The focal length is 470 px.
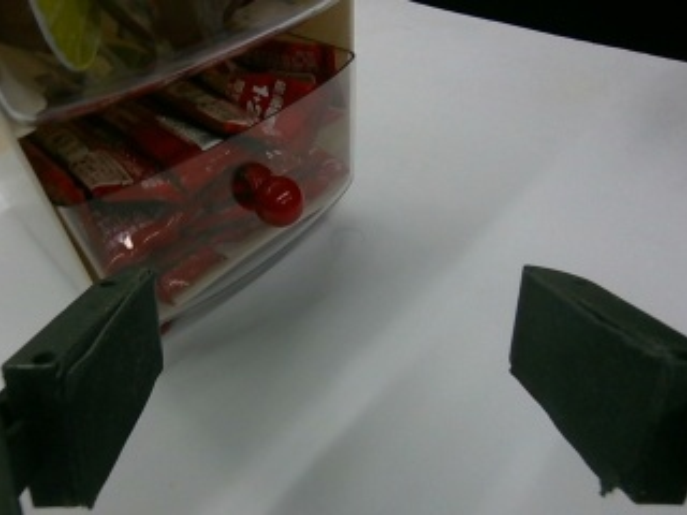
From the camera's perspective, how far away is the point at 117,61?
0.121 metres

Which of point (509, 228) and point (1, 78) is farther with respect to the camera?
point (509, 228)

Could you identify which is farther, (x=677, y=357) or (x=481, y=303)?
(x=481, y=303)

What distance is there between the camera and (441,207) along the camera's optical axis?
0.790 ft

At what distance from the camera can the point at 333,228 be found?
0.230m

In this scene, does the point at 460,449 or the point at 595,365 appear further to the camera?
the point at 460,449

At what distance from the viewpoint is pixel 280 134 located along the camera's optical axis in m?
0.169

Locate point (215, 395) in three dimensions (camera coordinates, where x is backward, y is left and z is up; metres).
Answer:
(-0.168, 0.047, -0.051)

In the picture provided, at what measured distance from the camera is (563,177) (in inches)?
10.09

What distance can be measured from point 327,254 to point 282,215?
66 millimetres

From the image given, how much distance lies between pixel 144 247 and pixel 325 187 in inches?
3.24

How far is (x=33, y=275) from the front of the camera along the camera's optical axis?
0.210 m

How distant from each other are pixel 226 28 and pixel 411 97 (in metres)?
0.211

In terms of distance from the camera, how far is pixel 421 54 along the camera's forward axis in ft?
1.202

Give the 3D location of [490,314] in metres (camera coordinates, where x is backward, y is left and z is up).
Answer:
(-0.195, -0.059, -0.023)

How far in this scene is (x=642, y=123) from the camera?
0.960 ft

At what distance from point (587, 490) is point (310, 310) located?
112mm

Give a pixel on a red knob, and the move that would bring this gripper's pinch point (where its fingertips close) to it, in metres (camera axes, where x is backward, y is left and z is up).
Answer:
(275, 198), offset (-0.039, 0.022, 0.027)
